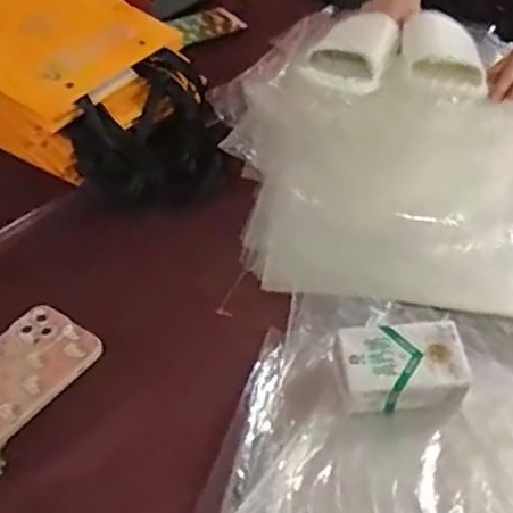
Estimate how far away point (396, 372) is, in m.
0.623
